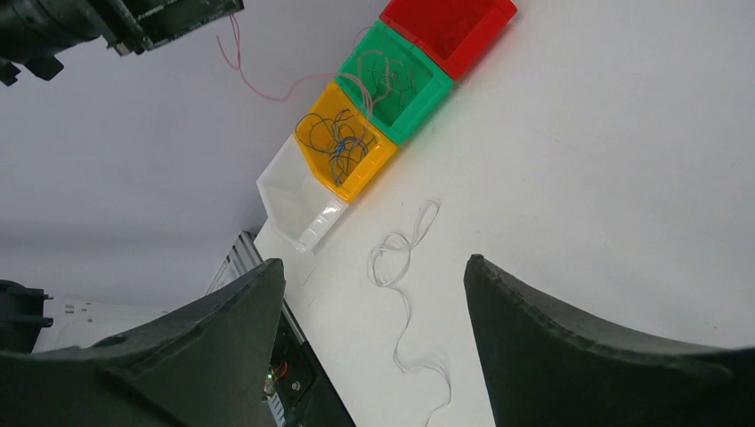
How much left-right adjustment before the fingers are lined up with the green bin located at column 427, row 98?
Options: left by 0.072 metres | right by 0.072 metres
right by 0.072 metres
How far is the yellow bin located at column 375, row 165 in front of your fingers, counting only the direction they point?
Options: 0.231 metres | 0.154 metres | 0.349 metres
0.349 metres
Let me know the depth of the green bin located at column 427, row 98.
Options: 0.292 metres | 1.018 metres | 0.545 metres | 0.156 metres
0.545 metres
